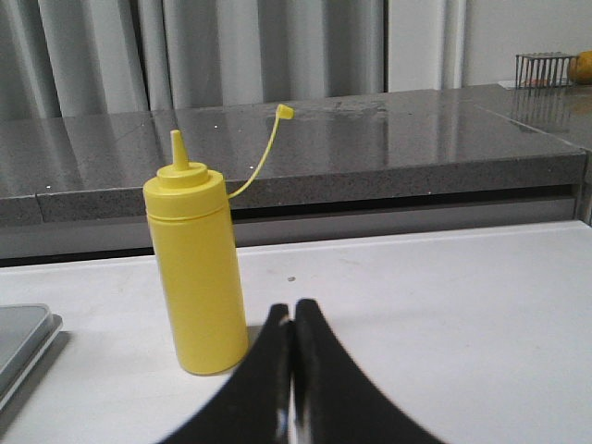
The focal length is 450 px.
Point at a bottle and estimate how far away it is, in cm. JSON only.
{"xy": [188, 208], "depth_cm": 32.5}
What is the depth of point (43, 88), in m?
1.116
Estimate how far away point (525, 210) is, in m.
0.594
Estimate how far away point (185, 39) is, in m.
1.087
